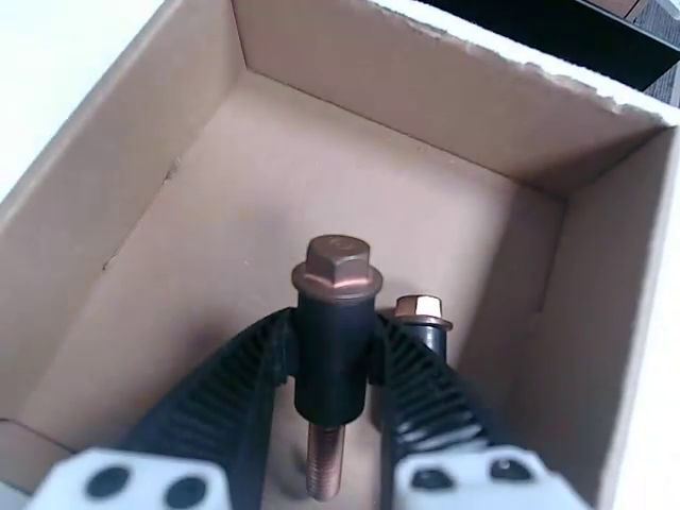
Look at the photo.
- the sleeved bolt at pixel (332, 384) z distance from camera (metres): 0.124
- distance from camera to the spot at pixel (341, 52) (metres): 0.176
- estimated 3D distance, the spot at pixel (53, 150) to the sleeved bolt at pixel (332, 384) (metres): 0.099
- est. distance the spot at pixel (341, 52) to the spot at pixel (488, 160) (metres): 0.071
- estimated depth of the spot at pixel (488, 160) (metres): 0.192
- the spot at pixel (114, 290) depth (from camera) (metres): 0.163
